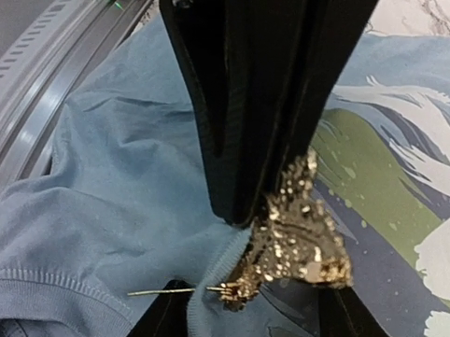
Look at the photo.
Report fingertip-to-small glittery ornament @ [296, 244] range. 2 in
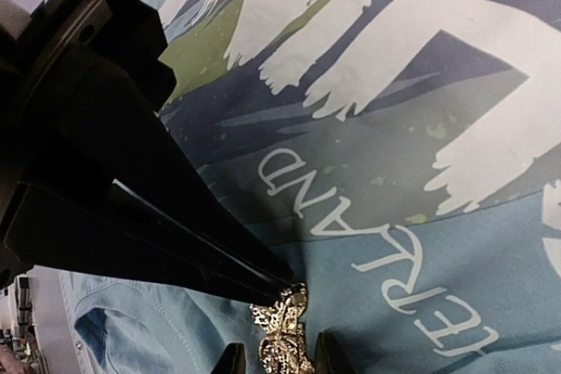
Report fingertip-to-light blue T-shirt @ [381, 122] range. 3 in
